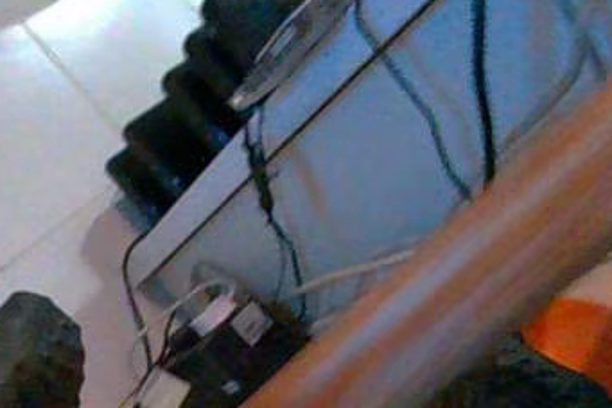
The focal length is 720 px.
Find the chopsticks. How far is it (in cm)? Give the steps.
Position in the image: (490, 274)
Edges: (433, 237), (510, 332)
Span in pixels = sqrt((510 - 433)**2 + (332 - 237)**2) = 122 px
Real span ~ 1.2 cm
Distance = focal length * real span / span in pixels = 720 * 1.2 / 122 = 7.1 cm
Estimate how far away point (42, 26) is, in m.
1.013
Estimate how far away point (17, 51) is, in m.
0.984
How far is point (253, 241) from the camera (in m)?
0.747
